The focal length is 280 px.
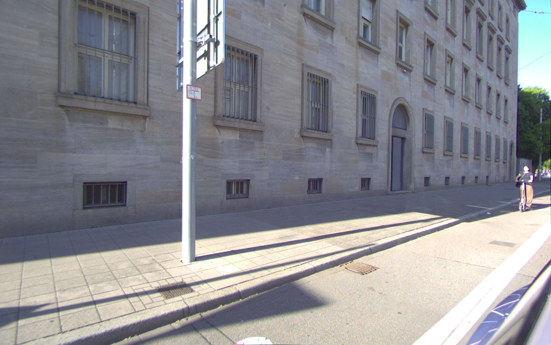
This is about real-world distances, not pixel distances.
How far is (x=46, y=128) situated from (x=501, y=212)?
13.8 meters

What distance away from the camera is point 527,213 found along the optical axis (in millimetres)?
9883

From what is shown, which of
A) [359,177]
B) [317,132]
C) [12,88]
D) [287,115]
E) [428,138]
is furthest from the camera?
[428,138]

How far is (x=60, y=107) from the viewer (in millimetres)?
5492

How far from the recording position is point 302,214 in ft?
25.9

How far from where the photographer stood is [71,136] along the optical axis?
18.4 ft

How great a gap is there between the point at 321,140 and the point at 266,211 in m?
3.80

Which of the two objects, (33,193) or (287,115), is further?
(287,115)

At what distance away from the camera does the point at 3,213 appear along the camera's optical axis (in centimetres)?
501

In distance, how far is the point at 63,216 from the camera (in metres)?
5.51

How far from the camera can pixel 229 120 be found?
308 inches

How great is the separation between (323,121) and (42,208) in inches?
336

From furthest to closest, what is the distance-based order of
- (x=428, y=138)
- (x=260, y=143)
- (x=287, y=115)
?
1. (x=428, y=138)
2. (x=287, y=115)
3. (x=260, y=143)

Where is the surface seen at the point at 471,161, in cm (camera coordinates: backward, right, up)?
(-2199, 1543, 56)

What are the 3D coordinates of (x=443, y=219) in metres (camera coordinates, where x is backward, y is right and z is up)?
(-8.21, 4.94, -1.38)

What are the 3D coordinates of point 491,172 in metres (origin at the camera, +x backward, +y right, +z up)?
(-25.65, 19.79, -0.26)

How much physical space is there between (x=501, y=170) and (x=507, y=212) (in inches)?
899

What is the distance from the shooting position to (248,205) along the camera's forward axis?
838 cm

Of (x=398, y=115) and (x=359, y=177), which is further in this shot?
(x=398, y=115)

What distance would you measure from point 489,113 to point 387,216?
23.5 m

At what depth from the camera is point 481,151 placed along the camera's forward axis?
919 inches

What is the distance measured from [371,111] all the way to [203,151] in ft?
28.5
